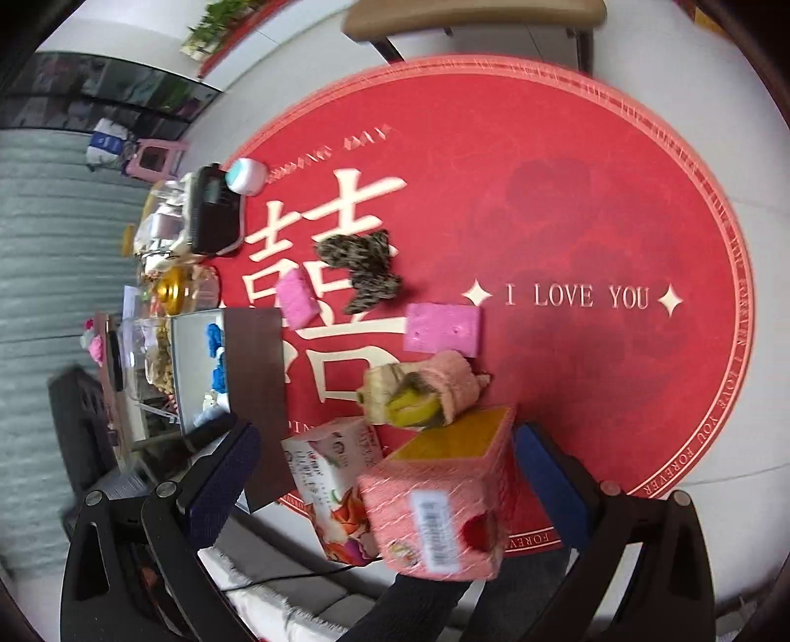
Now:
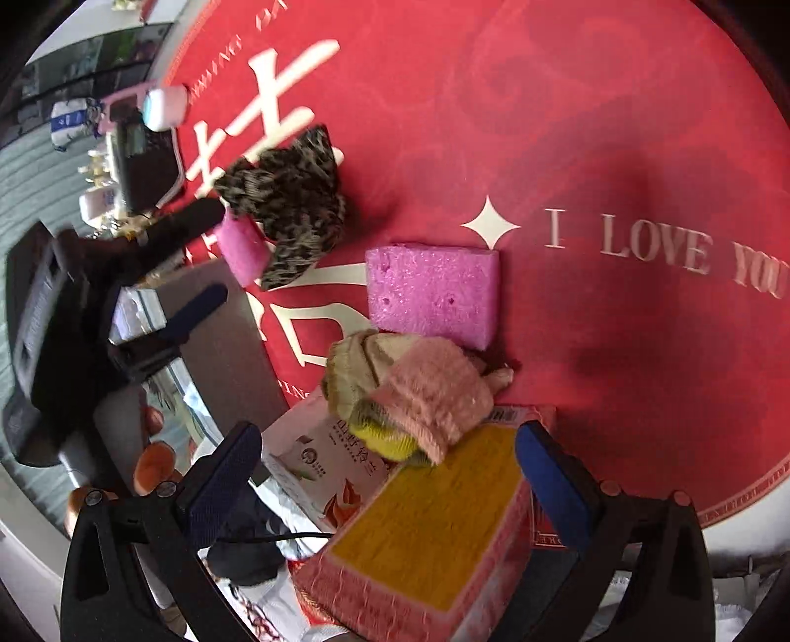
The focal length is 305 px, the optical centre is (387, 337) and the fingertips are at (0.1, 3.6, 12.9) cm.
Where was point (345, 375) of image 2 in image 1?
[378, 384]
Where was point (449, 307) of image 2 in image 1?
[454, 335]
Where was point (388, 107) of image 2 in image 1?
[428, 230]
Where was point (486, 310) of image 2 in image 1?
[474, 336]
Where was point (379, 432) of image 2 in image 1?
[415, 395]
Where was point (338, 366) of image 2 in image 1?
[374, 379]
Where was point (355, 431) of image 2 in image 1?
[391, 409]
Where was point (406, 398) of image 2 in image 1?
[433, 372]
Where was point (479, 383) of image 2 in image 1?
[472, 376]
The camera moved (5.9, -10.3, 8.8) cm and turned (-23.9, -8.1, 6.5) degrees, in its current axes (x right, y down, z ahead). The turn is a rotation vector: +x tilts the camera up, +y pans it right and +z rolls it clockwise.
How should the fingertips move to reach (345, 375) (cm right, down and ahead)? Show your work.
Same point in image 1: (378, 384)
Lens distortion: small
Corrected for the turn = (378, 384) rotated by (23.9, 8.1, -6.5) degrees = (420, 253)
Shift in y = 253 - 375 = -122 px
Pixels from centre = 253 - 337 = -84 px
Depth = (focal length * move down - pixels from centre * move ahead) / shift = (305 * (-10.3) - (-84) * 8.8) / (-122) = (-3141.5 - (-739.2)) / (-122) = -2402.3 / (-122) = 19.7 cm
Right of the camera = (x - centre x) * depth / focal length = (345 - 387) * 19.7 / 305 = -2.7 cm
Down from the camera = (y - centre y) * depth / focal length = (375 - 337) * 19.7 / 305 = 2.5 cm
Offset = (right, down, depth) - fingertips = (-2.7, 2.5, 19.7) - (0.1, 3.6, 12.9) = (-2.8, -1.1, 6.8) cm
Is that point where the fingertips would close? no
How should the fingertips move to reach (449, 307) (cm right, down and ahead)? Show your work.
Same point in image 1: (454, 335)
Lens distortion: small
Corrected for the turn = (454, 335) rotated by (23.9, 8.1, -6.5) degrees = (503, 184)
Shift in y = 184 - 307 = -123 px
Pixels from centre = 184 - 337 = -153 px
Depth = (focal length * move down - pixels from centre * move ahead) / shift = (305 * (-10.3) - (-153) * 8.8) / (-123) = (-3141.5 - (-1346.4)) / (-123) = -1795.1 / (-123) = 14.6 cm
Right of the camera = (x - centre x) * depth / focal length = (449 - 387) * 14.6 / 305 = 3.0 cm
Down from the camera = (y - centre y) * depth / focal length = (307 - 337) * 14.6 / 305 = -1.4 cm
Offset = (right, down, depth) - fingertips = (3.0, -1.4, 14.6) - (0.1, 3.6, 12.9) = (2.9, -5.0, 1.7) cm
Is that point where the fingertips would close? no
